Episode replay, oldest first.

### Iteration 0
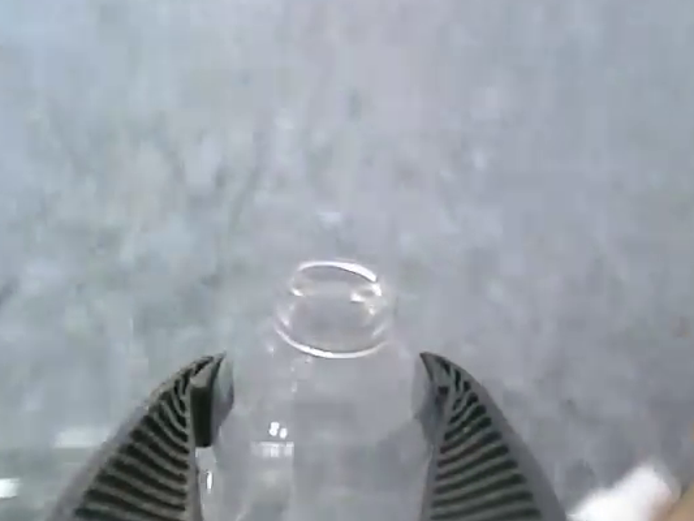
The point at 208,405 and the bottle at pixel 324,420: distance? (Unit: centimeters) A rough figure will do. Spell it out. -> Twelve centimetres

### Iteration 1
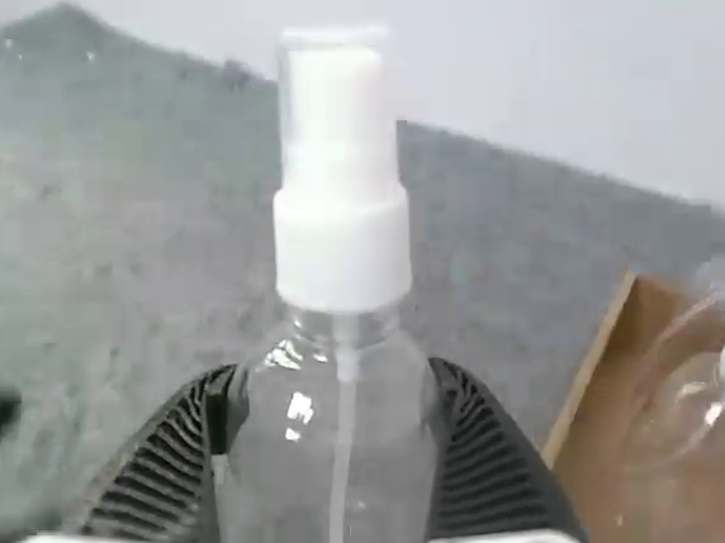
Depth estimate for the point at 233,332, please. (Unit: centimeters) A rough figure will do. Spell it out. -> Thirty-three centimetres
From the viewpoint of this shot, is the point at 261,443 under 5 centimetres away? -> No
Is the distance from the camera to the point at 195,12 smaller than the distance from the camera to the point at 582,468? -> No
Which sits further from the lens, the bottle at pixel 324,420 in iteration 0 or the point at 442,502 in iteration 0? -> The bottle at pixel 324,420 in iteration 0
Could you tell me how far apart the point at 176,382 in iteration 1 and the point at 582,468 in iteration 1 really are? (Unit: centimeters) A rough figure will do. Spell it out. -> Twenty-two centimetres
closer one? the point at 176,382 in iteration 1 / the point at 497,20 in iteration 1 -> The point at 176,382 in iteration 1
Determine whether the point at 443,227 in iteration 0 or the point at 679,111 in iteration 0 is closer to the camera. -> The point at 443,227 in iteration 0
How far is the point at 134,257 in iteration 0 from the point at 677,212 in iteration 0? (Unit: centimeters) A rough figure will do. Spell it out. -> Twenty-six centimetres
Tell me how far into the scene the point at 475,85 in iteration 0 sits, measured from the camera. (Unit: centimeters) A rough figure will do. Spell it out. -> Thirty-one centimetres
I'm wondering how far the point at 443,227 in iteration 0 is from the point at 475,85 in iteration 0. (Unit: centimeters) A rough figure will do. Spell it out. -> Nine centimetres
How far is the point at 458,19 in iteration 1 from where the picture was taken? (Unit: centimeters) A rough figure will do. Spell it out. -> Forty-four centimetres
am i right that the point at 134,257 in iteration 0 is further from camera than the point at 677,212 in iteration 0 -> No
